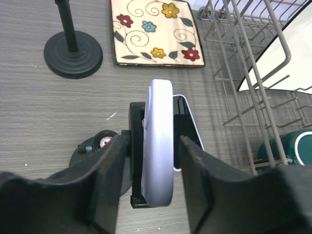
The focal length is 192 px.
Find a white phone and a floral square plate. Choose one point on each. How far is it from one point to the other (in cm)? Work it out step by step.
White phone: pixel (160, 141), depth ≈ 9.9 cm
Floral square plate: pixel (155, 30), depth ≈ 45.7 cm
Gap across the image ≈ 22.2 cm
Depth gap = 45.7 - 9.9 = 35.8 cm
Distance = √(gap across the image² + depth gap²) = √(22.2² + 35.8²) = 42.1 cm
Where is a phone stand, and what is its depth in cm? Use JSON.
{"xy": [137, 146], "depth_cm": 15.8}
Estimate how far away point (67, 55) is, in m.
0.370
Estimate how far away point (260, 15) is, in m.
0.542
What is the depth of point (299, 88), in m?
0.438
